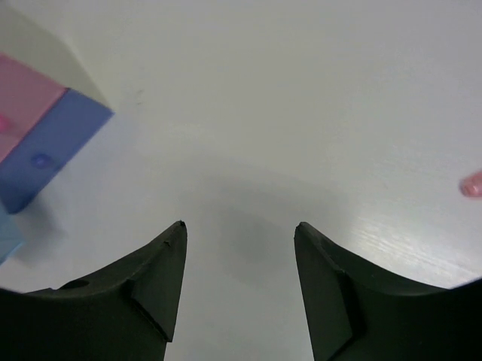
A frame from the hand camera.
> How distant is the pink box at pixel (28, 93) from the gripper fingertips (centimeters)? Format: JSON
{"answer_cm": 31.9}
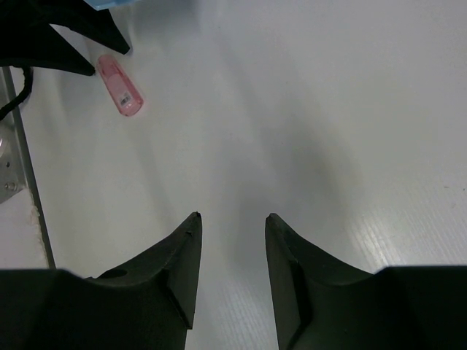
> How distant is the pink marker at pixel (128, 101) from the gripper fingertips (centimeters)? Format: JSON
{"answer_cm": 23.3}
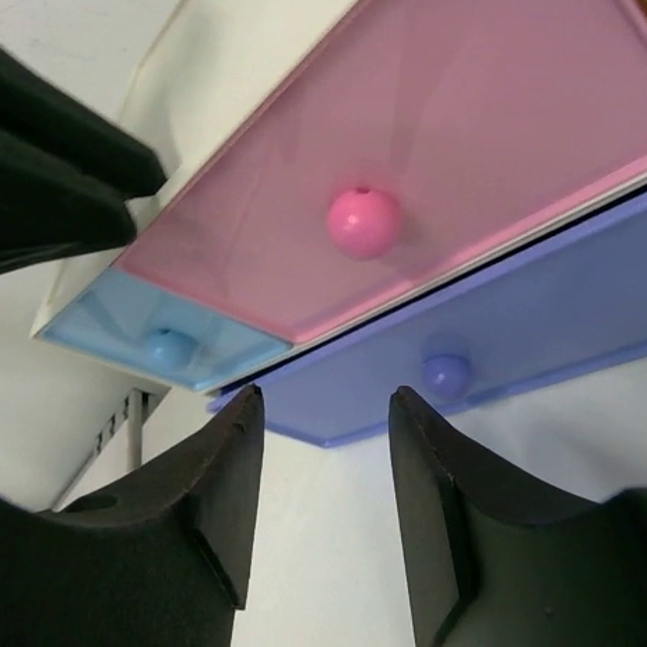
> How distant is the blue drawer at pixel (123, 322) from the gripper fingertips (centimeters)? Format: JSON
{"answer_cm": 9.8}
